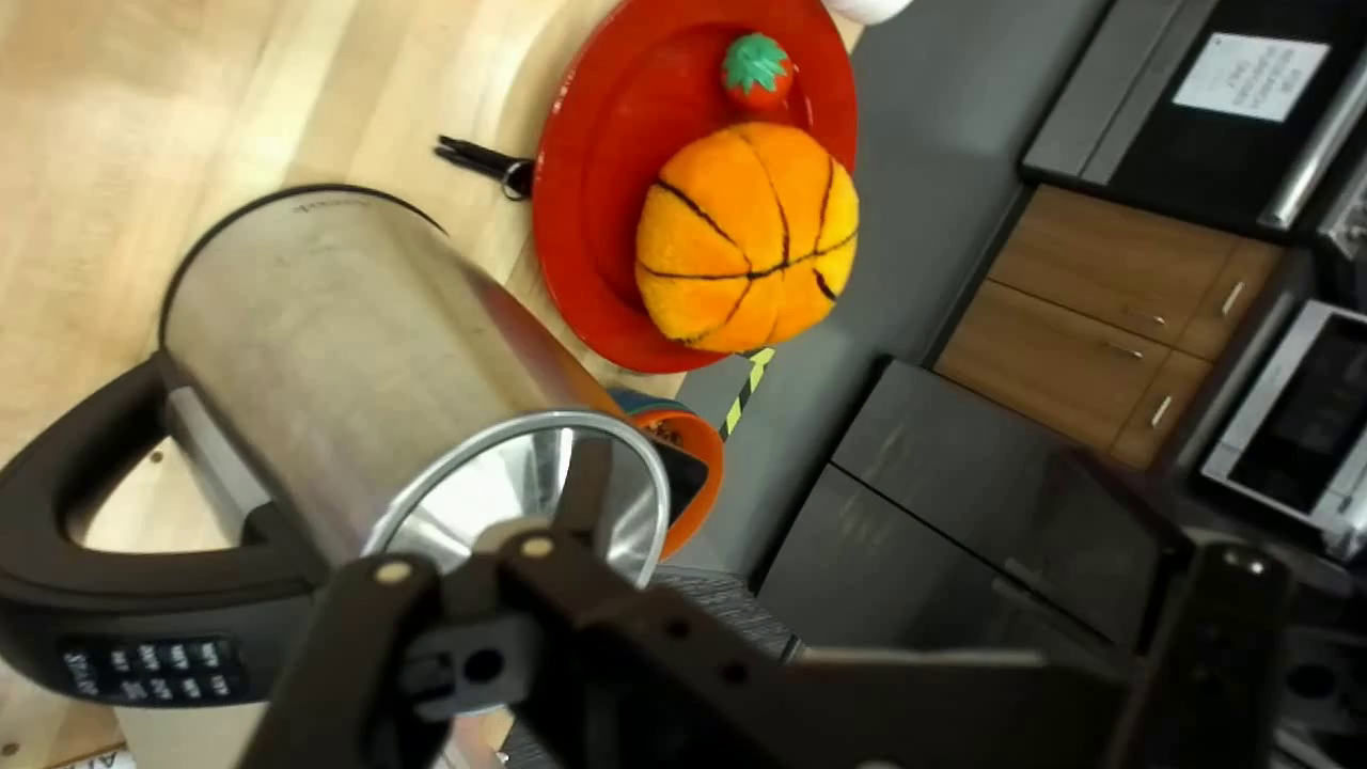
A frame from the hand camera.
Could you tell me the width of the small toy strawberry?
(A) 0.8 in
(B) 1.8 in

(B)

need width of the orange plush ball
(A) 9.7 in
(B) 17.9 in
(C) 32.9 in
(D) 5.3 in

(D)

How far back from the lens is the orange plush ball?
(A) 85.4 in
(B) 17.1 in
(C) 29.3 in
(D) 50.0 in

(B)

The red plate at (597, 139) to the small toy strawberry at (756, 79), how far?
(A) 4.1 in
(B) 2.8 in
(C) 1.9 in

(A)

